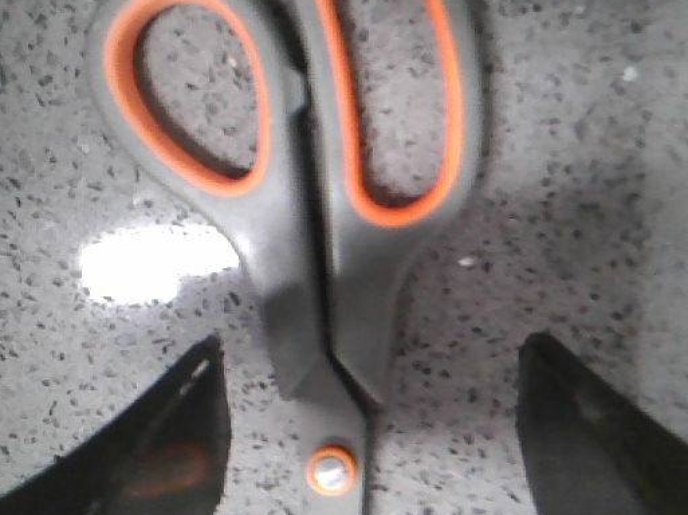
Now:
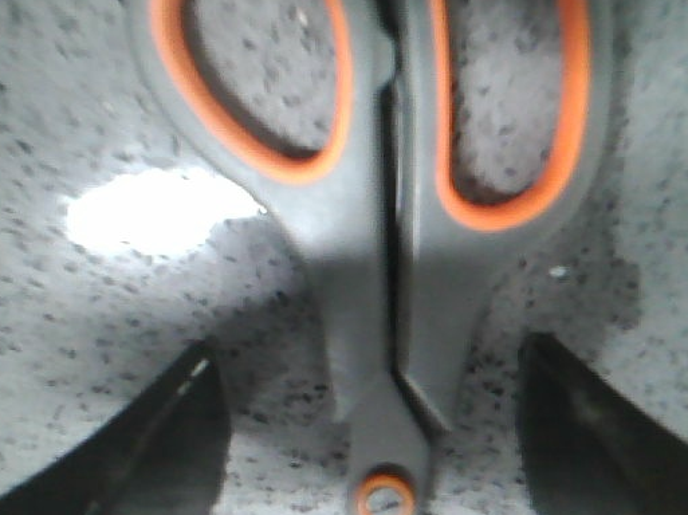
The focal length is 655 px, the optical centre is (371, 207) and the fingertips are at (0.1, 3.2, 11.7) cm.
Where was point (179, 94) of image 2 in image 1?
[131, 129]
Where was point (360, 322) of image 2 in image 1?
[294, 312]
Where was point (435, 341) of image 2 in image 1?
[360, 326]
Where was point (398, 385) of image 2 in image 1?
[334, 367]
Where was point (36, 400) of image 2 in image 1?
[33, 398]
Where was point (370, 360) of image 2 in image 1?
[307, 345]
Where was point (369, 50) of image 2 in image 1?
[282, 83]
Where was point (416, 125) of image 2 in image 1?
[326, 140]
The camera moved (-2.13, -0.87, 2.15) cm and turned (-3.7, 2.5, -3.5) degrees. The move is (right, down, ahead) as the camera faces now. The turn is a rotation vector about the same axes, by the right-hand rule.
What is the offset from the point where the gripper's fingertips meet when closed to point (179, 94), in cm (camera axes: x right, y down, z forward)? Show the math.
Match in image 1: (131, 129)
Lens distortion: small
Without the rotation = (131, 129) rotated by (3.7, -2.5, 3.5) degrees = (102, 68)
Shift in x = 102 - 179 = -77 px
Pixels from centre = 102 - 371 = -269 px
Depth = (focal length * move right - pixels from centre * move ahead) / shift = (655 * (-2.13) - (-269) * 2.15) / (-77) = (-1395.15 - (-578.35)) / (-77) = -816.8 / (-77) = 10.6 cm
Right of the camera = (x - centre x) * depth / focal length = (179 - 371) * 10.6 / 655 = -3.1 cm
Down from the camera = (y - centre y) * depth / focal length = (94 - 207) * 10.6 / 655 = -1.8 cm
Offset = (right, down, depth) - fingertips = (-3.1, -1.8, 10.6) - (0.1, 3.2, 11.7) = (-3.2, -5.0, -1.1) cm
If I closed now, would that point be between the fingertips? no
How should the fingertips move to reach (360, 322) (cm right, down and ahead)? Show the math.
Match in image 1: (294, 312)
Lens distortion: small
Without the rotation = (294, 312) rotated by (3.7, -2.5, 3.5) degrees = (261, 264)
Shift in x = 261 - 360 = -99 px
Pixels from centre = 261 - 371 = -110 px
Depth = (focal length * move right - pixels from centre * move ahead) / shift = (655 * (-2.13) - (-110) * 2.15) / (-99) = (-1395.15 - (-236.5)) / (-99) = -1158.65 / (-99) = 11.7 cm
Right of the camera = (x - centre x) * depth / focal length = (360 - 371) * 11.7 / 655 = -0.2 cm
Down from the camera = (y - centre y) * depth / focal length = (322 - 207) * 11.7 / 655 = 2.1 cm
Offset = (right, down, depth) - fingertips = (-0.2, 2.1, 11.7) - (0.1, 3.2, 11.7) = (-0.3, -1.1, 0.0) cm
If I closed now, would that point be between the fingertips? maybe
